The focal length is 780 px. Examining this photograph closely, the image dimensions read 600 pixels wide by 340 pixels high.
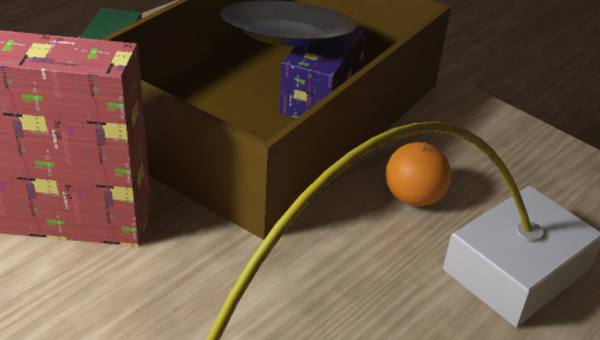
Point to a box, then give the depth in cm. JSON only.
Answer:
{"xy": [319, 71], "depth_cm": 91.7}

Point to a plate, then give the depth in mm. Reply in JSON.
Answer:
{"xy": [287, 21], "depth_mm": 997}

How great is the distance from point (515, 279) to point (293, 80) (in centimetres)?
37.0

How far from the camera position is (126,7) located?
2.835m

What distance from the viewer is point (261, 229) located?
797 millimetres

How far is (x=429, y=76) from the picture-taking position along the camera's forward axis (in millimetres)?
1013

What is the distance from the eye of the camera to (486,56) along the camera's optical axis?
8.941 feet

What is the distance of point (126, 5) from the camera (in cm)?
284.9

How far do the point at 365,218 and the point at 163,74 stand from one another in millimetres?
321

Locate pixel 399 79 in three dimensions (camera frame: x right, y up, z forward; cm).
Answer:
(12.0, 10.9, 93.2)

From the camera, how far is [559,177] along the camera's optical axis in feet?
2.992

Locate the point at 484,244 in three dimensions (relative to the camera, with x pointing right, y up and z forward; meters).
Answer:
(0.177, -0.072, 0.741)

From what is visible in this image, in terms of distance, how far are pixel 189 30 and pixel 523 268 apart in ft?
1.654

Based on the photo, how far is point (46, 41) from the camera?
0.693 m

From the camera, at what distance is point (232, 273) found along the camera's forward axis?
76.6 cm

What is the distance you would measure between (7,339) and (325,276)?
29.5 cm
